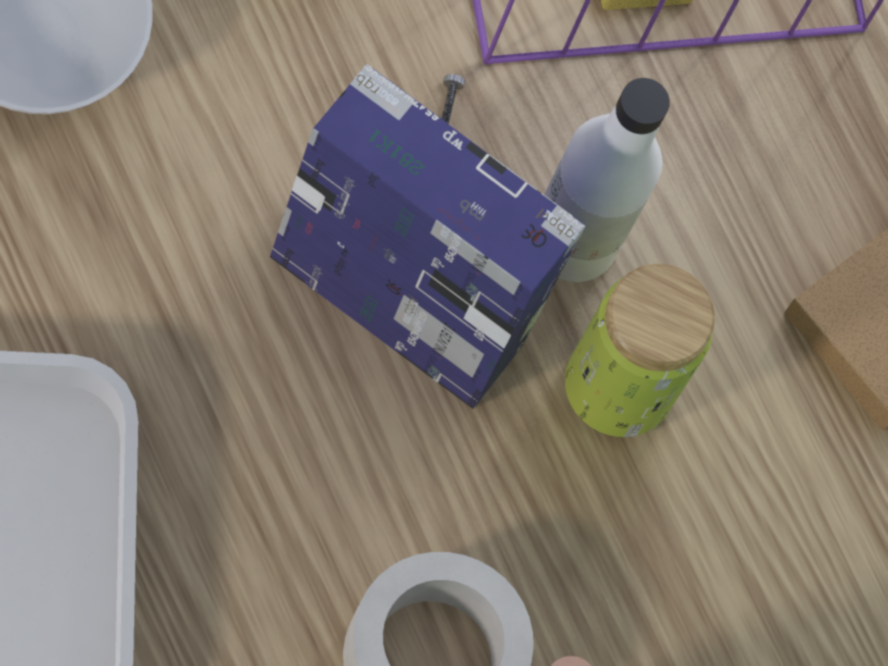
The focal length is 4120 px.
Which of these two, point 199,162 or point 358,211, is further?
point 199,162

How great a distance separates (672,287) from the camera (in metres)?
2.536

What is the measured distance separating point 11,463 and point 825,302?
1.759ft

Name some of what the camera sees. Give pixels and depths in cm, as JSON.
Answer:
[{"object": "box", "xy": [422, 236], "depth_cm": 247.1}, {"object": "bolt", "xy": [452, 88], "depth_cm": 269.9}]

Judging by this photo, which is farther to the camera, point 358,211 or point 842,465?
point 842,465

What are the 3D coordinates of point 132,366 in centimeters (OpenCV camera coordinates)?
(-19.7, 2.1, 260.9)

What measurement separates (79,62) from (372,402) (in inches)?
11.59

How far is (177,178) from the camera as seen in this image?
2.657m

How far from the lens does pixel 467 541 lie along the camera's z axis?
8.544 feet

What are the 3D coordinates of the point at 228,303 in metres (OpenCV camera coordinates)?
(-0.138, -0.019, 2.633)

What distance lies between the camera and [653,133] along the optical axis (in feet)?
8.178

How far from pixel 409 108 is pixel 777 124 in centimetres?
36.7

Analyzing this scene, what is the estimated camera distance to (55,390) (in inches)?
102.04

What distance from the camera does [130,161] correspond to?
104.57 inches

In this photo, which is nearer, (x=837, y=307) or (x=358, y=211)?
(x=358, y=211)

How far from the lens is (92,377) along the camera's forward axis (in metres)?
2.570

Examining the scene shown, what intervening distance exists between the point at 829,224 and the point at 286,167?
14.24 inches

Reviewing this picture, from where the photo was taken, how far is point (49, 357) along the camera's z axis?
256.0cm
